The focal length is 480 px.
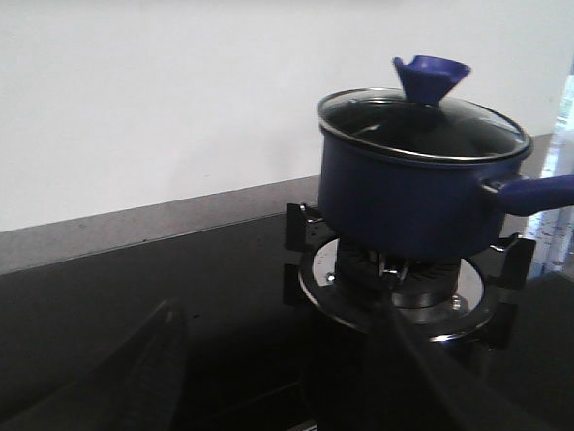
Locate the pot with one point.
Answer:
(406, 194)

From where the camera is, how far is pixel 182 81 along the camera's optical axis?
55.0cm

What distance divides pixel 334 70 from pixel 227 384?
434 mm

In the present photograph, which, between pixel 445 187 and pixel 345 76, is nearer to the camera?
pixel 445 187

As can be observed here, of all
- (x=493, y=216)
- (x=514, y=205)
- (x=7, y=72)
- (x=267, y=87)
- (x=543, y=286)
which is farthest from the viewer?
(x=267, y=87)

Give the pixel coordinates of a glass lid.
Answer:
(425, 127)

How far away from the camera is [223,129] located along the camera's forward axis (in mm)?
597

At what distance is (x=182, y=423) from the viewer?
0.313 meters

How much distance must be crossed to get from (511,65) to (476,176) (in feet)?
1.728

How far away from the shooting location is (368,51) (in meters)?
0.636

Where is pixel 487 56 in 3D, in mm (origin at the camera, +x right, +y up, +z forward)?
(305, 242, 729)

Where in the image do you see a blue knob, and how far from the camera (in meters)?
(432, 76), 0.361 meters

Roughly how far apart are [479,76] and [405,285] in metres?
0.492

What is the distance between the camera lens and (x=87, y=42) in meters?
0.493

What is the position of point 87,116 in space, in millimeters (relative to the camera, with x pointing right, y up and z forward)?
(-221, 109, 526)

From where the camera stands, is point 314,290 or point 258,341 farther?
point 314,290

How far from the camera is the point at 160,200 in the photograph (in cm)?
60.6

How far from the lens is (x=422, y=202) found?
34.4 cm

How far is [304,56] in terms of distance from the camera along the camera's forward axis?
0.598 meters

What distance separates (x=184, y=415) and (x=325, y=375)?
101 millimetres
